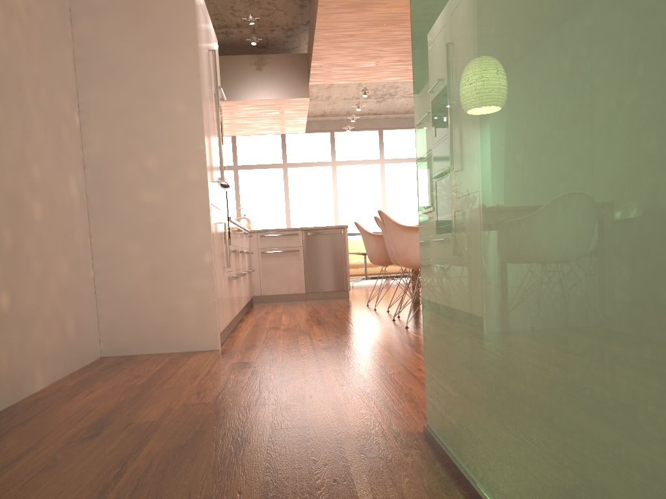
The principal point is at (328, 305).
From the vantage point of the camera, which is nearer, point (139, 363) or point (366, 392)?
point (366, 392)

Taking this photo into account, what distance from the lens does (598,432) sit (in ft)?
2.42

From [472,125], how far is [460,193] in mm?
156

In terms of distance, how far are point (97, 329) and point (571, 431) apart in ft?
10.5

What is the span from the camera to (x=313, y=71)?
7014 mm

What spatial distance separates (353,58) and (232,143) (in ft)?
18.6

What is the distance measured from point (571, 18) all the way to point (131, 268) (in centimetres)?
313

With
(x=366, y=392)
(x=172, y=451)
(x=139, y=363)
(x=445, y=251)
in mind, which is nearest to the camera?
(x=445, y=251)

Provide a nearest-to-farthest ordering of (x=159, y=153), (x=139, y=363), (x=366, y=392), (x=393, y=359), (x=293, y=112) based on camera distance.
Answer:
1. (x=366, y=392)
2. (x=393, y=359)
3. (x=139, y=363)
4. (x=159, y=153)
5. (x=293, y=112)

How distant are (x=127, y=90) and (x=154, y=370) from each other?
169cm

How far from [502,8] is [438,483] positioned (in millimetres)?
997

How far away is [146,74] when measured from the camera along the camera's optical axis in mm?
3387

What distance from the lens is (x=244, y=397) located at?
90.0 inches

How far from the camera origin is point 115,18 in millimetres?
3350

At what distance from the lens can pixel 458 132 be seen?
4.07 feet

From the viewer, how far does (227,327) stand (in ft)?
13.6

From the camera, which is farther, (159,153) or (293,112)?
(293,112)

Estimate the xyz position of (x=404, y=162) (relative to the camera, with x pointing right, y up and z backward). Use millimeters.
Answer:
(1591, 3006, -12101)

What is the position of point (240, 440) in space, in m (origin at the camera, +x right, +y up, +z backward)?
(-0.27, -0.41, -1.75)

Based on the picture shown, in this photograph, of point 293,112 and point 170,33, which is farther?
point 293,112

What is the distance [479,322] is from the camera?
118 cm

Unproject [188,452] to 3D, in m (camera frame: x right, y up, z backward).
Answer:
(-0.41, -0.43, -1.67)

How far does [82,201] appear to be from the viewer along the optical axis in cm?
334
